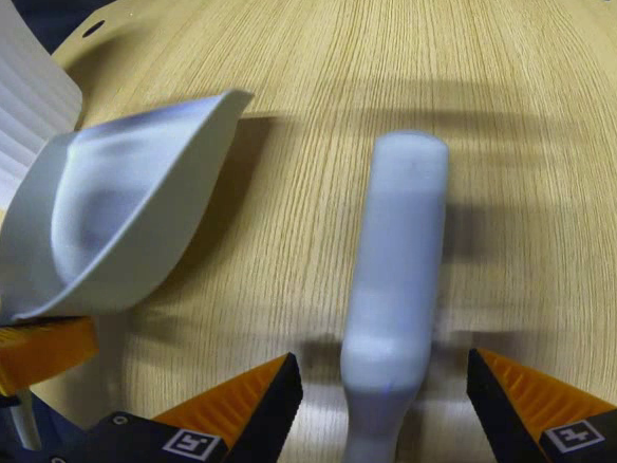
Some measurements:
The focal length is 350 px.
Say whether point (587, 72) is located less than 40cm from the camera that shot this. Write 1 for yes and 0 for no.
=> 1
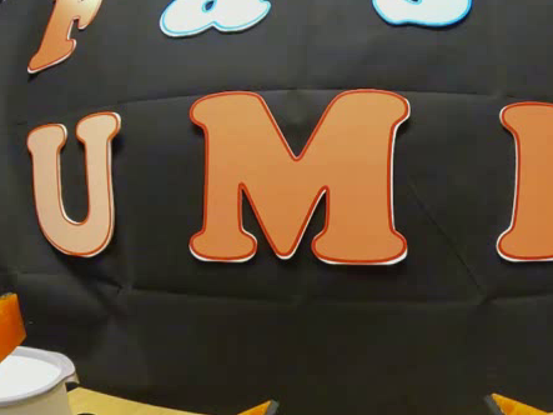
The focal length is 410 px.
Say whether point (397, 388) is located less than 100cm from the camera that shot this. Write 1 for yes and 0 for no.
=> 1
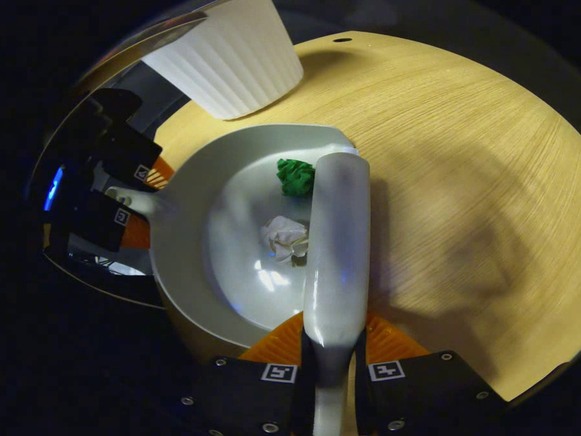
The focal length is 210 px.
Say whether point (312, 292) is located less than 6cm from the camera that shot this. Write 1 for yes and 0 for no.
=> 0
